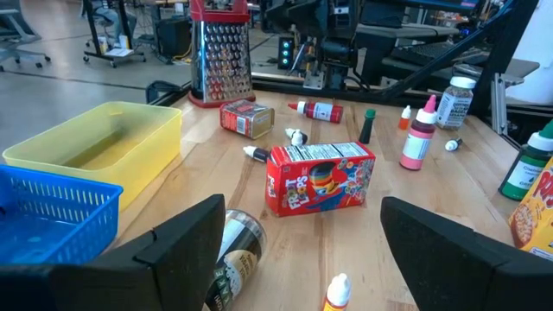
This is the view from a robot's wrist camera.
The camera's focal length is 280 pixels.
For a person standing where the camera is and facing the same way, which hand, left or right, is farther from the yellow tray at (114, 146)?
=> right
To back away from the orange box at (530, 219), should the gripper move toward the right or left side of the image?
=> left
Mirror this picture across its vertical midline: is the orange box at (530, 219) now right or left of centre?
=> left
